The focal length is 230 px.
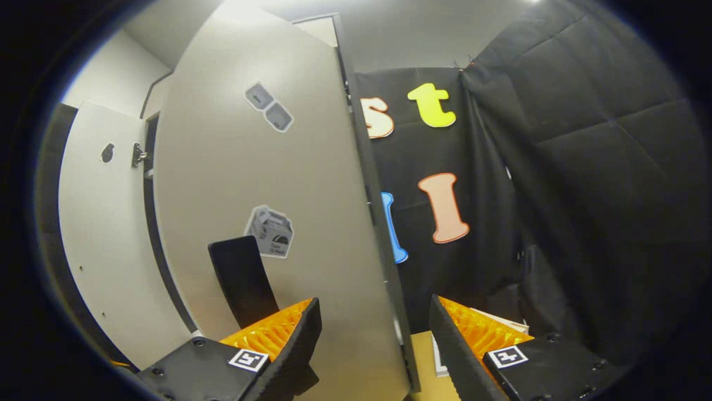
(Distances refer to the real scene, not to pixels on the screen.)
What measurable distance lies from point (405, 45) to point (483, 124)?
664 mm

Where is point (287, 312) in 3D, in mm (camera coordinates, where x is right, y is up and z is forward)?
(-43, -76, 116)

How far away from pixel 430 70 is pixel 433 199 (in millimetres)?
743

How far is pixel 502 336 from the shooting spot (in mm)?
71

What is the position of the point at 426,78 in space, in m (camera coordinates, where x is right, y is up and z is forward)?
(0.326, 0.674, 0.894)

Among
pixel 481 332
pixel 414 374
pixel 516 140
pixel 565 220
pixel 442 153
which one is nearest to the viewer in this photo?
pixel 481 332

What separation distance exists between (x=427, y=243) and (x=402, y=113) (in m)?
0.599

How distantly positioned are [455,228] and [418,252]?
17.9cm

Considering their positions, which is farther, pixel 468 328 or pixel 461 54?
pixel 461 54

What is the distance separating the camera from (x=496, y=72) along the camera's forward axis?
2.135 feet

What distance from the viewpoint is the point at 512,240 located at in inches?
28.66

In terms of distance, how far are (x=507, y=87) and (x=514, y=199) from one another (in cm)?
51.6

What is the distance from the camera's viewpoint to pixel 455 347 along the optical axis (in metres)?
0.078

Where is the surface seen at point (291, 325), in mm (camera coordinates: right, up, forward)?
(-37, -77, 102)

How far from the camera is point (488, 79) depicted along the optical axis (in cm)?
71.2

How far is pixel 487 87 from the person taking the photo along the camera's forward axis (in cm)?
73.1

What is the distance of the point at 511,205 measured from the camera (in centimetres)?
73.9

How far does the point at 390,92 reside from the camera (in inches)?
34.35

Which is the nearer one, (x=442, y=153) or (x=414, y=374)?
(x=414, y=374)

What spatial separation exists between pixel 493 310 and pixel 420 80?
4.027ft

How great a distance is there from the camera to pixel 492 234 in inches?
30.51

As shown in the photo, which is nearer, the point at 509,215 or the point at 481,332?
the point at 481,332

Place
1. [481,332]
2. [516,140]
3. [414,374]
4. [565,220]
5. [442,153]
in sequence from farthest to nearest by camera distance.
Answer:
1. [442,153]
2. [516,140]
3. [565,220]
4. [414,374]
5. [481,332]
